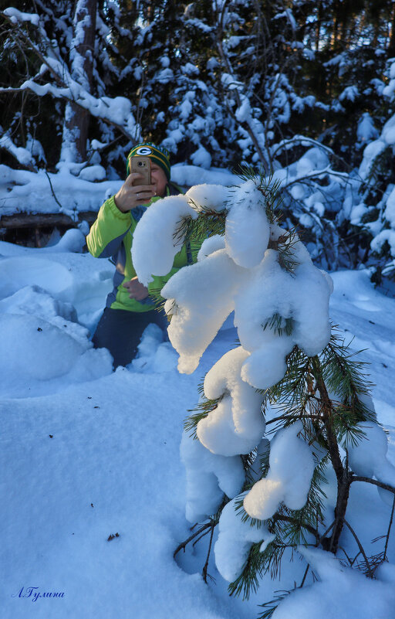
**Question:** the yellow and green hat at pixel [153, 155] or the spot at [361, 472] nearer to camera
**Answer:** spot at [361, 472]

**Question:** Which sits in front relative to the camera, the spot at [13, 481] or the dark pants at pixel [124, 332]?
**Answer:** spot at [13, 481]

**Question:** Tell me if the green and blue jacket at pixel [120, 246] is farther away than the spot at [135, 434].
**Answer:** yes

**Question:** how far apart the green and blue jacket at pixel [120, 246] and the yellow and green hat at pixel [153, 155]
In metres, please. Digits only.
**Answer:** 0.53

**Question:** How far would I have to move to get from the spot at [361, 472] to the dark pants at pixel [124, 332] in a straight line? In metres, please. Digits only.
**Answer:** 1.61

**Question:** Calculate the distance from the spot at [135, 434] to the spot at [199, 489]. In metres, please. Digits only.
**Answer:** 0.50

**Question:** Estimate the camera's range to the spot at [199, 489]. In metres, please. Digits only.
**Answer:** 1.23

